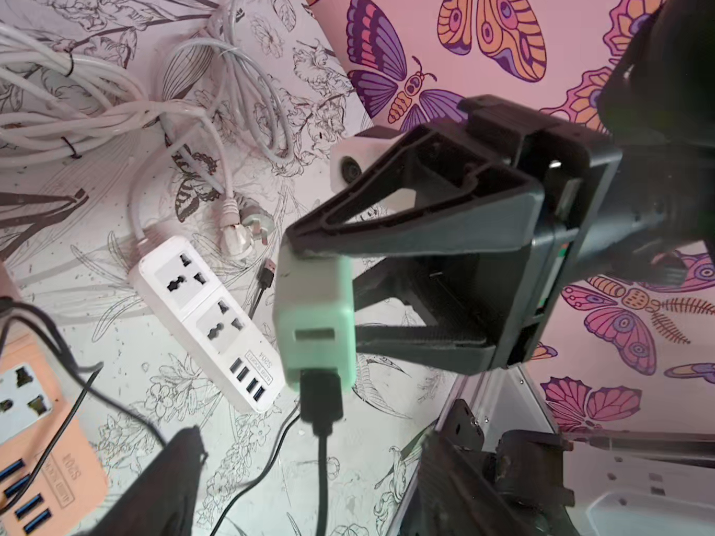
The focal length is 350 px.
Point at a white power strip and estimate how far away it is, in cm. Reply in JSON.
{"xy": [174, 281], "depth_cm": 28.7}
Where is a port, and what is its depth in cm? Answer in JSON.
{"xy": [14, 467], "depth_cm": 20.1}
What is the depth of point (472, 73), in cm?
51.5
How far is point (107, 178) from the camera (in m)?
0.308
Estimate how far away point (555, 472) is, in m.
0.340
